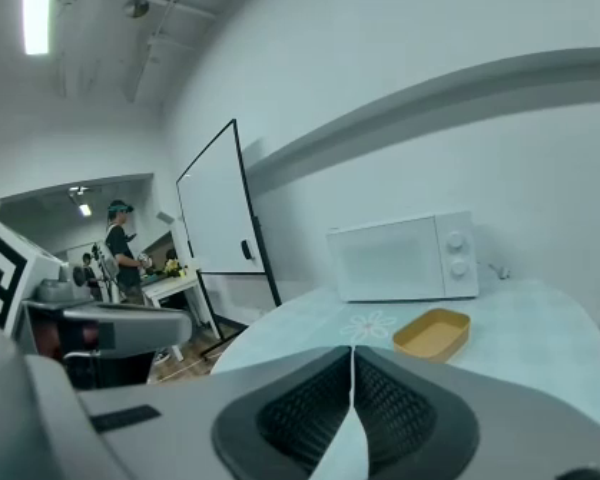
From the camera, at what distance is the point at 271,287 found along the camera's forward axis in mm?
1208

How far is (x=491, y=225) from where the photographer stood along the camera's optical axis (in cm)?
61.7

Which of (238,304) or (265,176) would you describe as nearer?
(265,176)

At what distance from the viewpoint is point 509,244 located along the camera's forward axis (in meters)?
0.578

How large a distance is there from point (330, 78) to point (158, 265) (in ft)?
12.797

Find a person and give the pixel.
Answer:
(121, 254)

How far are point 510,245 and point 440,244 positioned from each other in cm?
44.0

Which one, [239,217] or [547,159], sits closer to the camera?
[547,159]

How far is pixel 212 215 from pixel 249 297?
0.869 meters

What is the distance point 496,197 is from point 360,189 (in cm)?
61.5

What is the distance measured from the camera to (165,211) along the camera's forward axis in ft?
8.687

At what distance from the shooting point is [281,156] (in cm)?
128.1

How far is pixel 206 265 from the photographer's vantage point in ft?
6.017

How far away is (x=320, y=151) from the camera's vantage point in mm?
1143

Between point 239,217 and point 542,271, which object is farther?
point 239,217

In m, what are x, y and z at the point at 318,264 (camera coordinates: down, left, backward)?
(0.149, -0.111, -1.324)

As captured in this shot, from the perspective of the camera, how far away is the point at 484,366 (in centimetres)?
25.1

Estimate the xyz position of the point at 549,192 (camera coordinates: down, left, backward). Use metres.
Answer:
(-0.185, -0.864, -0.437)
